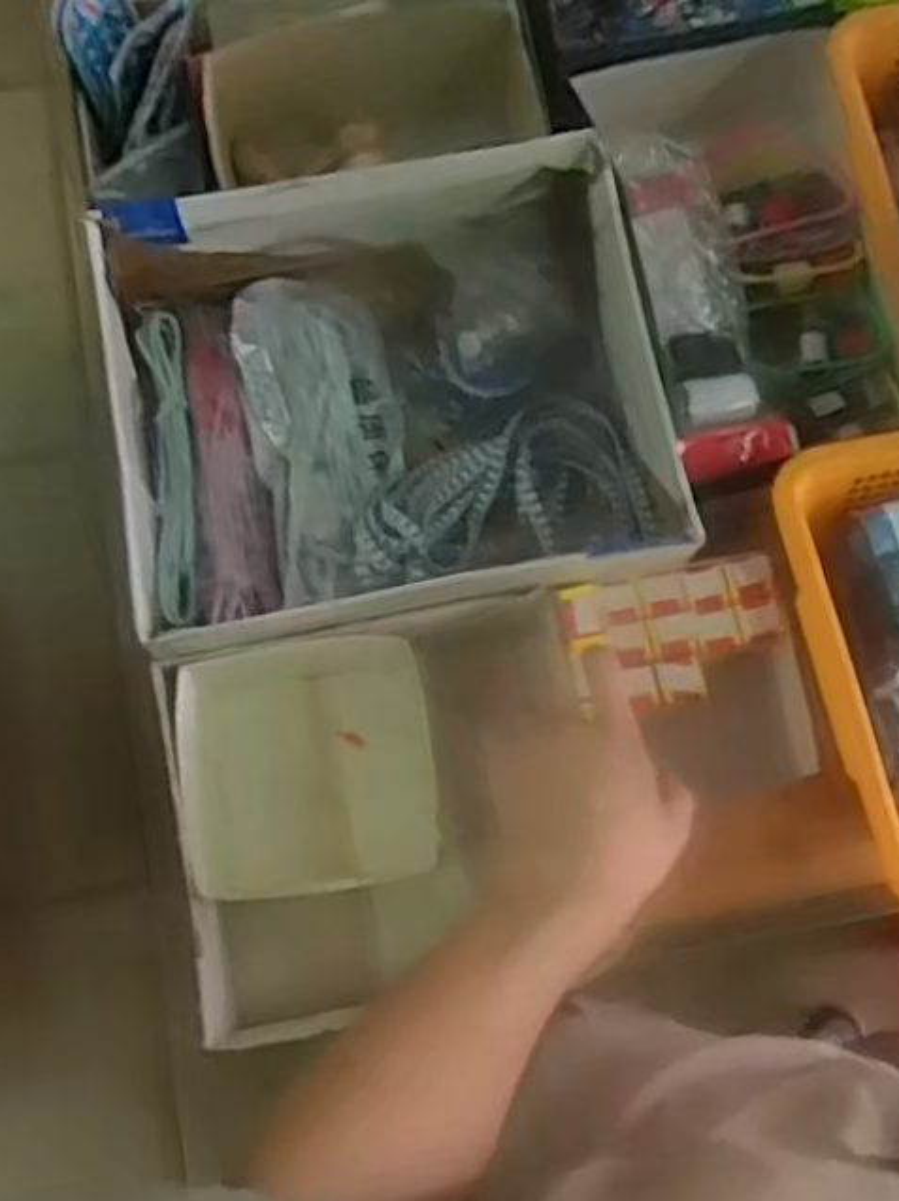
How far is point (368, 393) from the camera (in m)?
0.709
